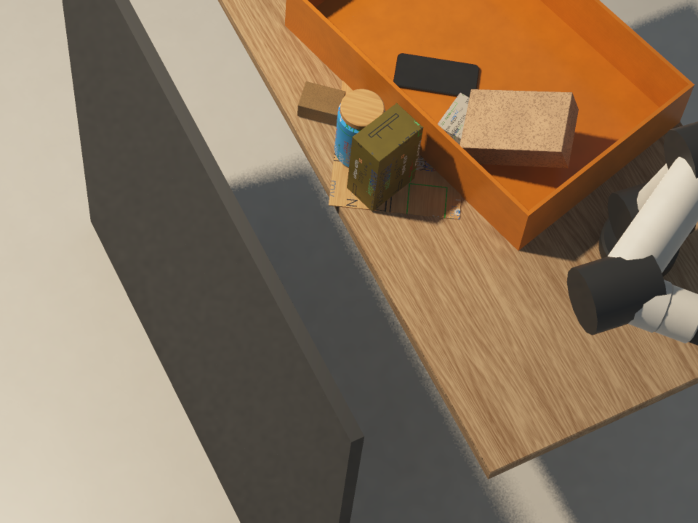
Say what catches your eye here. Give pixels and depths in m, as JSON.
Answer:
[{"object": "phone", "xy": [435, 75], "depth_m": 3.307}]

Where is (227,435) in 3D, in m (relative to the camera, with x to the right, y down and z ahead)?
(-0.220, 0.314, 3.383)

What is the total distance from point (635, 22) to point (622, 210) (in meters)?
1.306

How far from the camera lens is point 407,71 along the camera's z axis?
3307 mm

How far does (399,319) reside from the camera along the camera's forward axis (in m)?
3.108

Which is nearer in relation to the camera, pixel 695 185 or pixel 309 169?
pixel 695 185

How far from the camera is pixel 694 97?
4.156m

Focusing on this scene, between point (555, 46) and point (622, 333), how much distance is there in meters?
0.573

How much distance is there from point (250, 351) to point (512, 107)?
0.642 metres

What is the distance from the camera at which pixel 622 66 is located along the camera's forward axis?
332.7 cm

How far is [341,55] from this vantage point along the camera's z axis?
3.244 meters

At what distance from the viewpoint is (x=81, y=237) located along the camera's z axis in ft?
12.800

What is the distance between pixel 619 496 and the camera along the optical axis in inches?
145.61

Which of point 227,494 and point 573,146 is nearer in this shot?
point 573,146

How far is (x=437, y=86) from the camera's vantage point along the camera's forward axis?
329.6cm

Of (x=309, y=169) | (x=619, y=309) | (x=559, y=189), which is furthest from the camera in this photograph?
(x=309, y=169)

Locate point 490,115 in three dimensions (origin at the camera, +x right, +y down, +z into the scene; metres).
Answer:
(0.239, -0.247, 3.165)

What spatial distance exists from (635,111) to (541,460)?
0.793 meters
